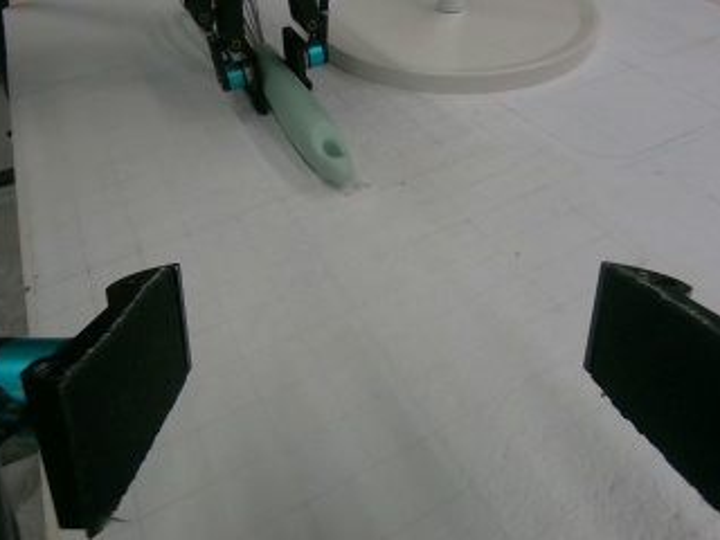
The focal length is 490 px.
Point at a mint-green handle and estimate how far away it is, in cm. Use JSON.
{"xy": [313, 133], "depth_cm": 25.1}
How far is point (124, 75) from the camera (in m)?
0.347
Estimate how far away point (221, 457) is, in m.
0.160
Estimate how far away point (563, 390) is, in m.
0.168
